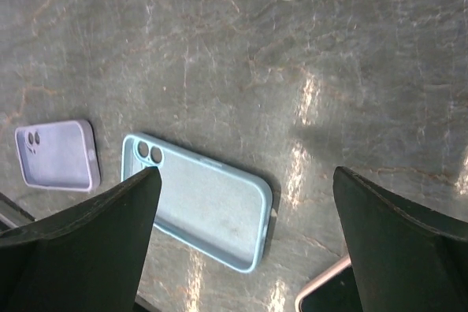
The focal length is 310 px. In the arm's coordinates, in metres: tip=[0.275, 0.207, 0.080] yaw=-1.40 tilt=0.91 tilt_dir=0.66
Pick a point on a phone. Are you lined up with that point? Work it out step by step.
Phone: pixel (329, 298)
Where the gripper would land if it went straight down: (299, 153)
Gap right in the picture ~ 0.025 m
Gap up in the picture ~ -0.091 m
Picture right, in the arm's axes = (cos(yaw), sin(yaw)) = (cos(-1.40), sin(-1.40)) = (0.170, -0.985)
Picture up, in the arm's axes = (-sin(yaw), cos(yaw)) = (0.985, 0.170)
Move = gap right * picture right + gap up * picture up = 0.025 * (0.170, -0.985) + (-0.091) * (0.985, 0.170) = (-0.085, -0.040) m
Target = tip + move = (0.275, 0.207) + (-0.085, -0.040) = (0.190, 0.167) m
Distance to move = sqrt((-0.085)**2 + (-0.040)**2) = 0.094 m
Lined up (within 0.02 m)? 0.094 >= 0.02, so no
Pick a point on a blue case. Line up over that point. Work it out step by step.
Blue case: pixel (214, 207)
Where the gripper would land if it went straight down: (299, 153)
Gap right in the picture ~ -0.071 m
Gap up in the picture ~ -0.049 m
Picture right, in the arm's axes = (cos(yaw), sin(yaw)) = (cos(-1.40), sin(-1.40)) = (0.170, -0.985)
Picture up, in the arm's axes = (-sin(yaw), cos(yaw)) = (0.985, 0.170)
Move = gap right * picture right + gap up * picture up = -0.071 * (0.170, -0.985) + (-0.049) * (0.985, 0.170) = (-0.060, 0.062) m
Target = tip + move = (0.275, 0.207) + (-0.060, 0.062) = (0.215, 0.269) m
Distance to move = sqrt((-0.060)**2 + 0.062**2) = 0.086 m
Lined up before the move (within 0.02 m)? 0.086 >= 0.02, so no
